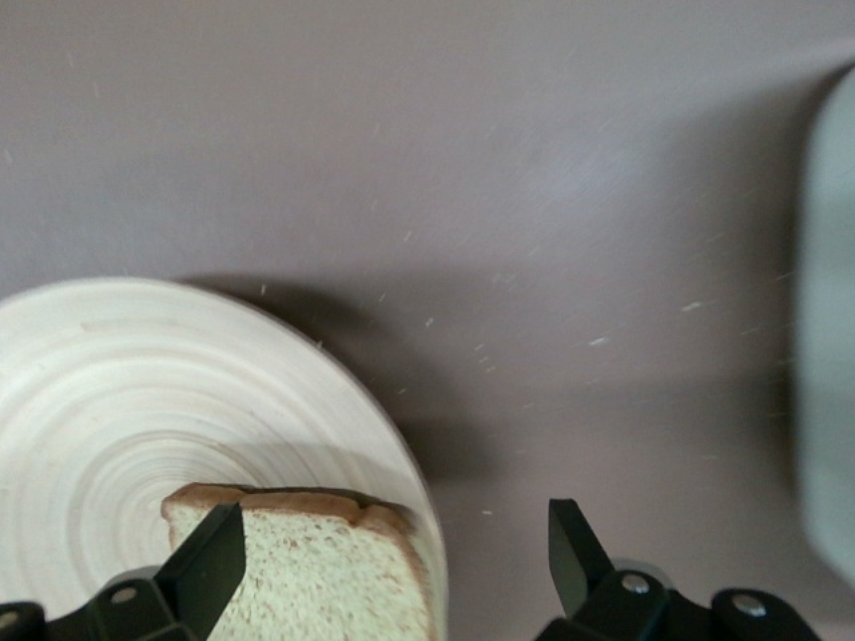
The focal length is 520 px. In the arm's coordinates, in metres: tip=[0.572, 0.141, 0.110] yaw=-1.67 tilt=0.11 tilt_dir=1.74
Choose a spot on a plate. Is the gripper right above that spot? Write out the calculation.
Plate: pixel (143, 387)
Spot straight below the gripper: (431, 404)
Gap right in the image ≈ -0.148 m
Gap up in the image ≈ 0.012 m
Image right, in the arm's axes = (cos(yaw), sin(yaw)) = (cos(-1.67), sin(-1.67)) = (-0.099, -0.995)
Image up, in the arm's axes = (-sin(yaw), cos(yaw)) = (0.995, -0.099)
Move = gap right × image right + gap up × image up = -0.148 × (-0.099, -0.995) + 0.012 × (0.995, -0.099) = (0.027, 0.146) m
Target = tip + move = (0.572, 0.141) + (0.027, 0.146) = (0.599, 0.287) m
Distance to move = √(0.027² + 0.146²) = 0.148 m
Lined up (within 0.02 m)? 0.148 ≥ 0.02, so no
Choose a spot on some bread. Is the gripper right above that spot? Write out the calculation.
Bread: pixel (334, 566)
Spot straight below the gripper: (431, 404)
Gap right in the image ≈ -0.041 m
Gap up in the image ≈ -0.062 m
Image right, in the arm's axes = (cos(yaw), sin(yaw)) = (cos(-1.67), sin(-1.67)) = (-0.099, -0.995)
Image up, in the arm's axes = (-sin(yaw), cos(yaw)) = (0.995, -0.099)
Move = gap right × image right + gap up × image up = -0.041 × (-0.099, -0.995) + (-0.062) × (0.995, -0.099) = (-0.058, 0.047) m
Target = tip + move = (0.572, 0.141) + (-0.058, 0.047) = (0.514, 0.188) m
Distance to move = √((-0.058)² + 0.047²) = 0.075 m
Lined up (within 0.02 m)? 0.075 ≥ 0.02, so no
